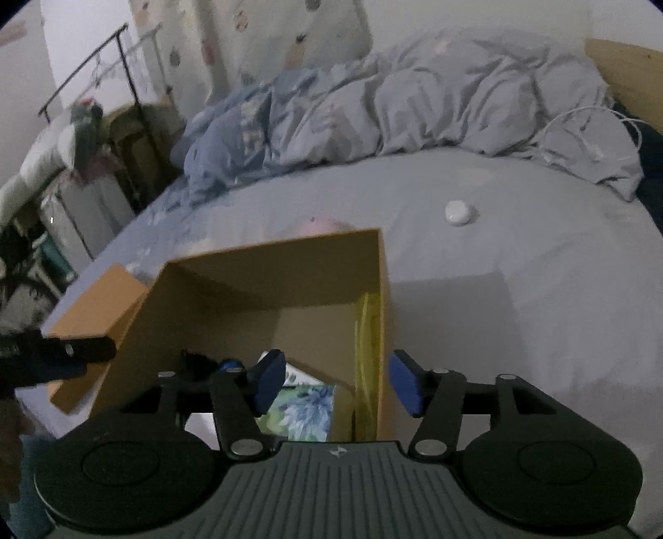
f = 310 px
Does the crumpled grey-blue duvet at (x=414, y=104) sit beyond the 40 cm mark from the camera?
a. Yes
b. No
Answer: a
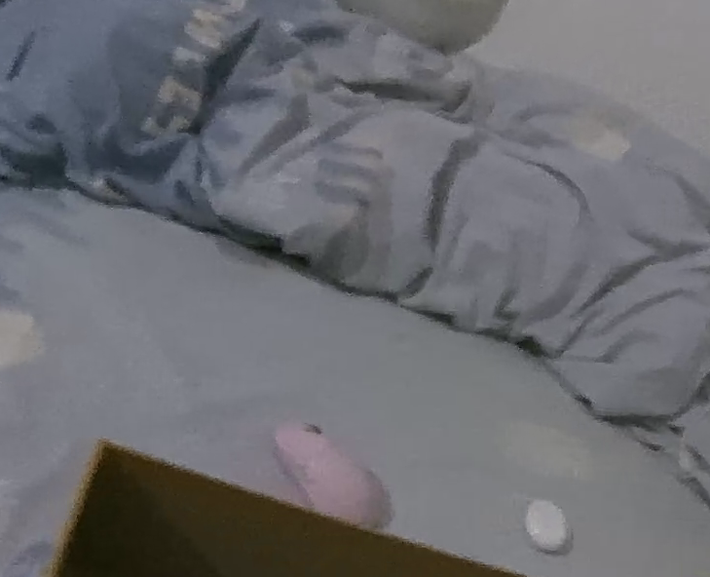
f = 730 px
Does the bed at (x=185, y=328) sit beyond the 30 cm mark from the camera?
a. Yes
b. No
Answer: a
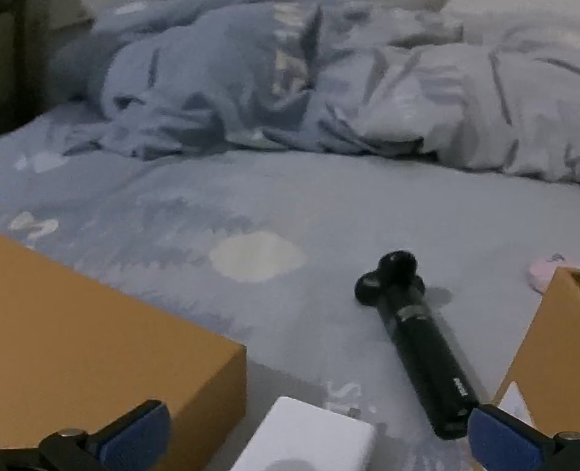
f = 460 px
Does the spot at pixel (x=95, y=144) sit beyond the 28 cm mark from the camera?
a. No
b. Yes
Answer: b
